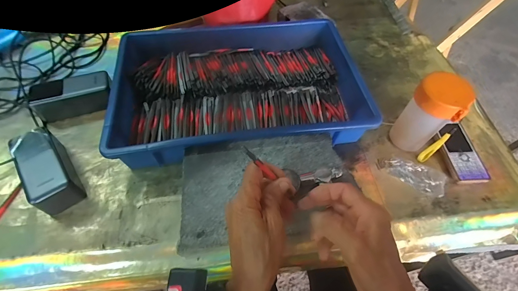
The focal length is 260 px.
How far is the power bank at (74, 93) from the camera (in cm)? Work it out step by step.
Edge pixels: (30, 106), (110, 88)
Actual size parallel to the image plane ≈ 15.0 cm
Size in pixels = √((110 − 30)² + (106 − 88)²) = 82 px
Depth = focal length × actual size / size in pixels = 260 × 15.0 / 82 = 47.6 cm
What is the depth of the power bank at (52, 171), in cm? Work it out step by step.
Edge pixels: (27, 132), (64, 211)
Actual size parallel to the image plane ≈ 13.3 cm
Size in pixels = √((64 − 27)² + (211 − 132)²) = 87 px
Depth = focal length × actual size / size in pixels = 260 × 13.3 / 87 = 39.7 cm
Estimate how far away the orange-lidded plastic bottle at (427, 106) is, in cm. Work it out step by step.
Edge pixels: (455, 74), (406, 151)
Actual size parallel to the image plane ≈ 14.5 cm
Size in pixels = √((455 − 406)² + (151 − 74)²) = 91 px
Depth = focal length × actual size / size in pixels = 260 × 14.5 / 91 = 41.4 cm
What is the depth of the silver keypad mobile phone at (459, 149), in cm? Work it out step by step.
Edge pixels: (446, 124), (480, 182)
Actual size parallel to the image plane ≈ 11.7 cm
Size in pixels = √((480 − 446)² + (182 − 124)²) = 67 px
Depth = focal length × actual size / size in pixels = 260 × 11.7 / 67 = 45.4 cm
